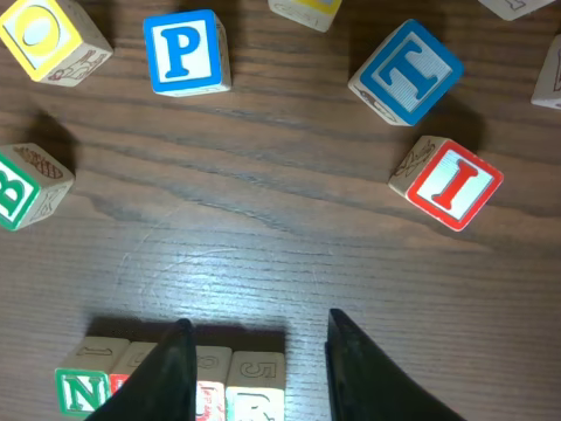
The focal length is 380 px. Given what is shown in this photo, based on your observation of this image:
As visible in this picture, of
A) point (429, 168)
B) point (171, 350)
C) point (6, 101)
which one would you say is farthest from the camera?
point (6, 101)

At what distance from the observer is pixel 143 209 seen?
0.198 meters

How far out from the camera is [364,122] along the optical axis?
18.6 cm

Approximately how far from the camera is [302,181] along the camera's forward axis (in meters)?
0.193

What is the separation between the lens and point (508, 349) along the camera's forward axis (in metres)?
0.212

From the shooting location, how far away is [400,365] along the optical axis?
21.6 centimetres

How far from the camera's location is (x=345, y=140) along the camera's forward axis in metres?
0.188

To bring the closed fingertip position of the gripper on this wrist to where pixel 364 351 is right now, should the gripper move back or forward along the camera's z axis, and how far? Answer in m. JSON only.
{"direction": "back", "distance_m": 0.021}

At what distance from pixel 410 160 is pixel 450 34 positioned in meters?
0.059

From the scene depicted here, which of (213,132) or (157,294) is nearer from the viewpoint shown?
(213,132)

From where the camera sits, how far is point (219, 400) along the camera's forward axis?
0.621 feet

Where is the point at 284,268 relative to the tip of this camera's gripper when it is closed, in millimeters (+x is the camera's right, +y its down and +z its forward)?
(10, -3, 110)

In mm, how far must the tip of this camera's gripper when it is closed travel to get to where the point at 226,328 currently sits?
125

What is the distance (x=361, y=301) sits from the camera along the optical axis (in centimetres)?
20.8

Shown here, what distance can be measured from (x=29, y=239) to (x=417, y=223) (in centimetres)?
21.2

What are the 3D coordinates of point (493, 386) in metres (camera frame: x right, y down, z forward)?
(0.117, 0.097, 0.218)

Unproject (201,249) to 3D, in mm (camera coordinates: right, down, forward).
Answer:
(-43, 21, 203)

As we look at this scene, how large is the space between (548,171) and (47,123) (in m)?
0.251

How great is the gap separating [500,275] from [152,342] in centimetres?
19.3

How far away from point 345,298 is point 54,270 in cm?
16.5

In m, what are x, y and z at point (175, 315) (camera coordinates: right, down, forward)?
(-0.060, 0.060, 0.212)

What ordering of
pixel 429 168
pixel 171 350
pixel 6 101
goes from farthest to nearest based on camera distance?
pixel 6 101 → pixel 429 168 → pixel 171 350

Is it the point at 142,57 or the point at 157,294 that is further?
the point at 157,294

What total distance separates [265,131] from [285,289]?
0.278 ft

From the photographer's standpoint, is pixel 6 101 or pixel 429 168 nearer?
pixel 429 168

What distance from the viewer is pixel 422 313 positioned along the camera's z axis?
20.9 centimetres

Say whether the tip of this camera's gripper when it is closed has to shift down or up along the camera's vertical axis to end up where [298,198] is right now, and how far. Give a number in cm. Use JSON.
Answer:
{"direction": "up", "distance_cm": 4.1}
